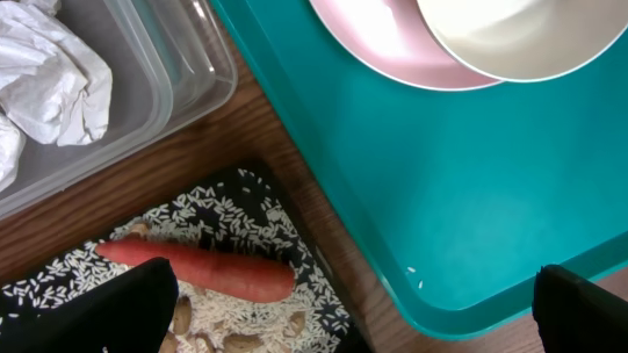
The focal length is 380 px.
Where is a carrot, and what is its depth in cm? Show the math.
Location: (255, 279)
Opposite edges: (97, 248), (292, 287)
Size in pixels = sqrt((292 - 97)^2 + (287 - 248)^2) = 199 px
True size ≈ 13.0 cm
Distance = focal length * true size / size in pixels = 380 * 13.0 / 199 = 24.8 cm
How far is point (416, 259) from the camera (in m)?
0.28
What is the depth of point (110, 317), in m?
0.07
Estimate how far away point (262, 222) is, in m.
0.26
